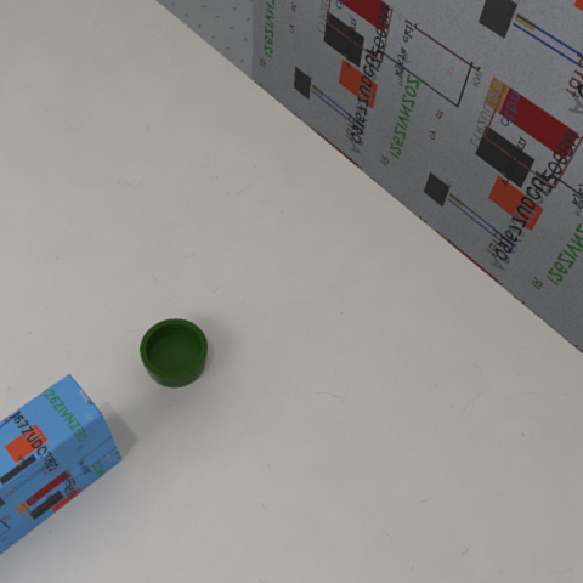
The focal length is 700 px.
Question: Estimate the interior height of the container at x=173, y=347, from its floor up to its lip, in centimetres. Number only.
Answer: 1.4

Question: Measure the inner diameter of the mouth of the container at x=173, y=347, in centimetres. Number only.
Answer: 3.7

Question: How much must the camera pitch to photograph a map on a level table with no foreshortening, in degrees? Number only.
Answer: 33

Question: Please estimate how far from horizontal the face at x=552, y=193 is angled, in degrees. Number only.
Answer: 90

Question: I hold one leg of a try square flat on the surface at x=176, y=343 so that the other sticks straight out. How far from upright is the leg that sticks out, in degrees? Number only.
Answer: 0

